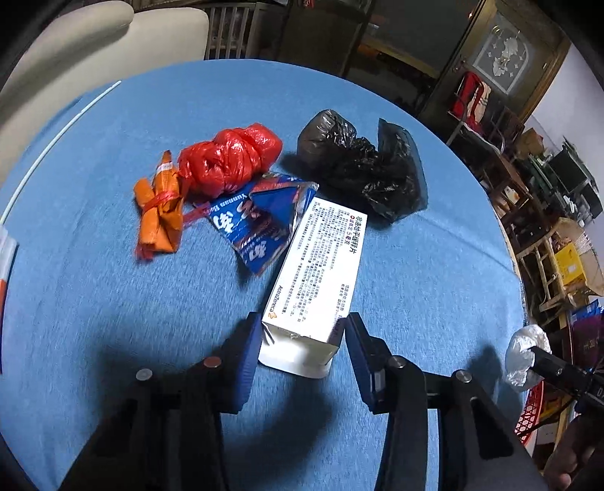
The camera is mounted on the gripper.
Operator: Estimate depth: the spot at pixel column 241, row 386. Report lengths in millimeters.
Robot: Approximately 69 mm
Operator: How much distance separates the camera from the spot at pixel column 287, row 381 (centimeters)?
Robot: Approximately 11.7 cm
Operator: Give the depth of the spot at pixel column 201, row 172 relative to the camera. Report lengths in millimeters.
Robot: Approximately 134 mm
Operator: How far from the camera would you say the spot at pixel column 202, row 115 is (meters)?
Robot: Approximately 0.223 m
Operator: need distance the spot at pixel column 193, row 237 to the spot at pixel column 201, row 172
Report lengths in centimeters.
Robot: Approximately 4.4 cm
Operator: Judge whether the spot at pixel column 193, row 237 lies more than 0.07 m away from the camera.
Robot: Yes
